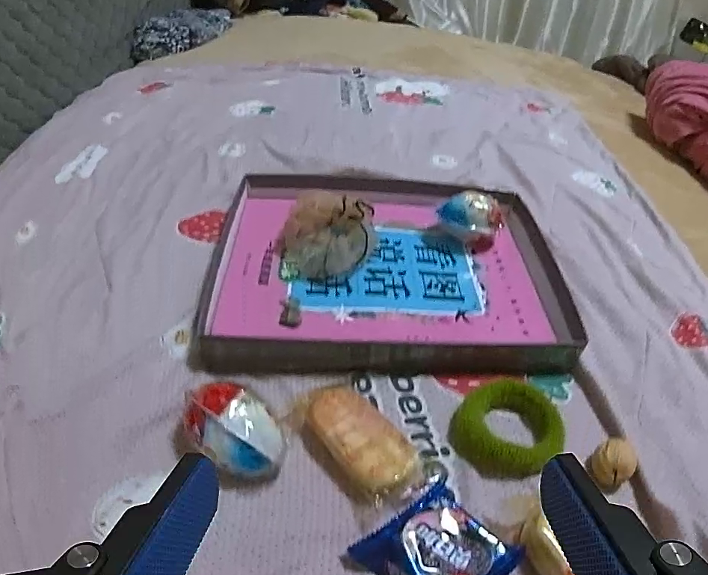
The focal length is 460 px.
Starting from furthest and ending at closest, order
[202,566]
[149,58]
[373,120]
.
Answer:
1. [149,58]
2. [373,120]
3. [202,566]

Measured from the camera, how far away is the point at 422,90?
81.6 centimetres

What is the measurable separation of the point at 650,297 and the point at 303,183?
15.80 inches

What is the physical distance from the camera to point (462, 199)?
447 mm

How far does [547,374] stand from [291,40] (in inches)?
45.48

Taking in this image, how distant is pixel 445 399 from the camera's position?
329 mm

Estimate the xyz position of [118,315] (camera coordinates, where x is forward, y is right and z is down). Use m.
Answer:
(0.360, -0.202, 0.020)

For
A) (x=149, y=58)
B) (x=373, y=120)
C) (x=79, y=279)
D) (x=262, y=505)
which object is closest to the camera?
(x=262, y=505)

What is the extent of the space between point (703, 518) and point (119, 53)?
139.1 centimetres

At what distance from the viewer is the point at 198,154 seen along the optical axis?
563 millimetres

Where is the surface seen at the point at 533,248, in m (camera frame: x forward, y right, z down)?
(0.452, 0.184, -0.043)

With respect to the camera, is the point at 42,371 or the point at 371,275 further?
the point at 371,275

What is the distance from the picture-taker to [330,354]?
34.1cm

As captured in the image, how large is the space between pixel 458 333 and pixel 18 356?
0.374 meters

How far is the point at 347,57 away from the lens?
1019mm

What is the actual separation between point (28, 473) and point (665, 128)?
1155 millimetres

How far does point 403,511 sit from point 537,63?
145.1 centimetres

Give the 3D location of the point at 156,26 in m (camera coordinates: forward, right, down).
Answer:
(1.067, -0.559, -0.742)

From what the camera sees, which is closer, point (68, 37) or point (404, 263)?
point (404, 263)

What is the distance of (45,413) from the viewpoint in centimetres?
27.7

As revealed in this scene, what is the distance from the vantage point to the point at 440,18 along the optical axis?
2146 mm

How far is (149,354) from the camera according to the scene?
1.098 feet
